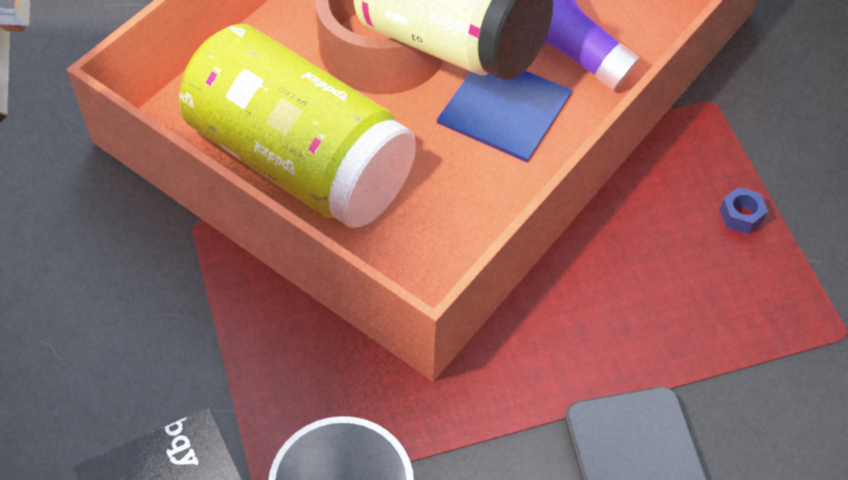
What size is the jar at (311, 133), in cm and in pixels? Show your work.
Physical span ≈ 15.8 cm
Endpoints: (194, 55), (398, 191)
Span in the image = √((398 - 194)² + (191 - 55)²) = 245 px
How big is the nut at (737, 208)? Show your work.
Physical span ≈ 2.9 cm
Endpoints: (721, 204), (764, 216)
Span in the image = √((764 - 721)² + (216 - 204)²) = 45 px
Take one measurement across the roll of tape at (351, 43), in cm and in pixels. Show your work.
Physical span ≈ 8.3 cm
Endpoints: (317, 21), (415, 86)
Span in the image = √((415 - 317)² + (86 - 21)²) = 118 px
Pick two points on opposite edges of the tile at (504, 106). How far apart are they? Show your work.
Physical span ≈ 7.1 cm
Endpoints: (460, 87), (550, 126)
Span in the image = √((550 - 460)² + (126 - 87)²) = 98 px
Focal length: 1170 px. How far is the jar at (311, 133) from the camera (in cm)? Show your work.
Distance from the camera = focal length · physical span / span in the image = 1170 · 15.8 / 245 = 75.5 cm
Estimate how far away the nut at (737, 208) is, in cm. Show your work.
Distance from the camera = focal length · physical span / span in the image = 1170 · 2.9 / 45 = 75.4 cm
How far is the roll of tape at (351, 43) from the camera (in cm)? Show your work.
Distance from the camera = focal length · physical span / span in the image = 1170 · 8.3 / 118 = 82.3 cm
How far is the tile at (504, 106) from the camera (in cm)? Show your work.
Distance from the camera = focal length · physical span / span in the image = 1170 · 7.1 / 98 = 84.8 cm
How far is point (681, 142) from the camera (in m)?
0.824
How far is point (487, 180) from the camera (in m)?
0.800
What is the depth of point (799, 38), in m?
0.883
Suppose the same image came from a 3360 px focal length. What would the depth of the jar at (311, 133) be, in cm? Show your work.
Distance from the camera = focal length · physical span / span in the image = 3360 · 15.8 / 245 = 216.7 cm
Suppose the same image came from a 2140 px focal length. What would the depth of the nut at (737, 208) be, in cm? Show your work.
Distance from the camera = focal length · physical span / span in the image = 2140 · 2.9 / 45 = 137.9 cm
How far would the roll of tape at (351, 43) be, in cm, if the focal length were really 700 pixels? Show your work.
Distance from the camera = focal length · physical span / span in the image = 700 · 8.3 / 118 = 49.2 cm
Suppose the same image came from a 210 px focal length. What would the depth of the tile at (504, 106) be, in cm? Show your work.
Distance from the camera = focal length · physical span / span in the image = 210 · 7.1 / 98 = 15.2 cm
